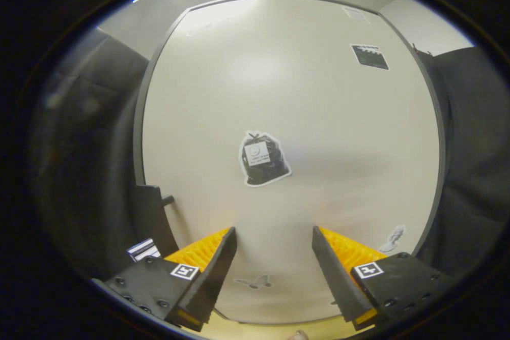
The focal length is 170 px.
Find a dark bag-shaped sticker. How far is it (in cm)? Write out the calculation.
Position in the image: (265, 166)
Opposite edges: (240, 163), (281, 149)
Size in pixels = √((281 − 240)² + (163 − 149)²) = 43 px
True size ≈ 3.9 cm
Depth = focal length × true size / size in pixels = 170 × 3.9 / 43 = 15.4 cm
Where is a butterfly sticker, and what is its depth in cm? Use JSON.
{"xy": [267, 284], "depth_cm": 15.2}
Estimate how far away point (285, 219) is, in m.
0.148
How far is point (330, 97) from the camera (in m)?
0.145
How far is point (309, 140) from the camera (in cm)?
14.6
